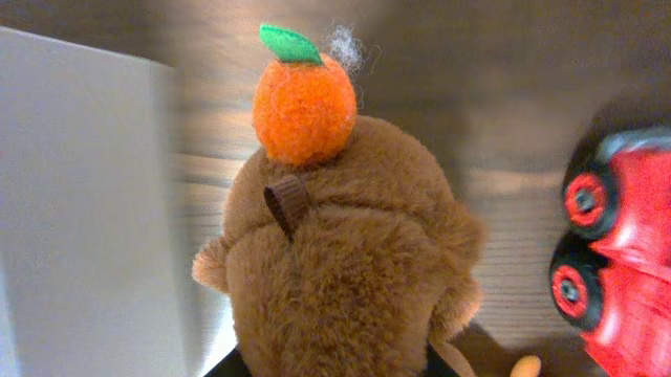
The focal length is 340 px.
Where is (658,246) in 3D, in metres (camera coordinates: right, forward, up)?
(0.113, 0.117, -0.021)

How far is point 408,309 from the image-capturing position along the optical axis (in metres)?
0.07

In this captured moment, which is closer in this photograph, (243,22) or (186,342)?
(243,22)

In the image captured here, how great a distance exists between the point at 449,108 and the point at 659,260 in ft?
0.32

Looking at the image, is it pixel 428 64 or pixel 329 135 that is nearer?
pixel 329 135

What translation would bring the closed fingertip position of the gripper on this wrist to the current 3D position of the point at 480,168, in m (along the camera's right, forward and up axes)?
(0.072, 0.071, 0.044)

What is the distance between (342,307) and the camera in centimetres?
6.3

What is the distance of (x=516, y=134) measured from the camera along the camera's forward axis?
160mm

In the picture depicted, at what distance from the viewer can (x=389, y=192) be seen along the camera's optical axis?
3.01 inches

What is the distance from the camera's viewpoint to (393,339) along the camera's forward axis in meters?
0.06

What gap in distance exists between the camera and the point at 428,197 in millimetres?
79

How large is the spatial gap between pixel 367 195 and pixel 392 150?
0.050ft

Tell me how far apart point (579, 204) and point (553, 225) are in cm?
2.2

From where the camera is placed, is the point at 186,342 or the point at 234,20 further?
the point at 186,342

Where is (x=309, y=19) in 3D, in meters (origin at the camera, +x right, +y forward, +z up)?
(-0.011, 0.159, 0.079)

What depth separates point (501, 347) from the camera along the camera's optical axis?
18.3 cm

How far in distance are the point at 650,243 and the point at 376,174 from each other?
0.367ft

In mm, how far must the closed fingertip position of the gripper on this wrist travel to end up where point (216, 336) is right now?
138

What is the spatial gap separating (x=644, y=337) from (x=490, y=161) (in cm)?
8.7

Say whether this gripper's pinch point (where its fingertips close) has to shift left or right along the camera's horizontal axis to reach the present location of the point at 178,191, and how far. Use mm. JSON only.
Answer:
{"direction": "left", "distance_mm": 83}

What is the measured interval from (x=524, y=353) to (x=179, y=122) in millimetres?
222

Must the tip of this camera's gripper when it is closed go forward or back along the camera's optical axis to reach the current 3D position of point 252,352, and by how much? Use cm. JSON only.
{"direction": "back", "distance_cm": 3.3}

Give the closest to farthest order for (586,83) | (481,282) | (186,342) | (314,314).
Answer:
(314,314) → (586,83) → (481,282) → (186,342)

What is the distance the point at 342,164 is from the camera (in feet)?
0.26

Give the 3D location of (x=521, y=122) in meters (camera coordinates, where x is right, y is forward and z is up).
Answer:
(0.089, 0.159, 0.031)

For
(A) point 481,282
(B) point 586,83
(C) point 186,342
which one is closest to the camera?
(B) point 586,83

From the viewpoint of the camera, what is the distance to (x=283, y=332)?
0.206ft
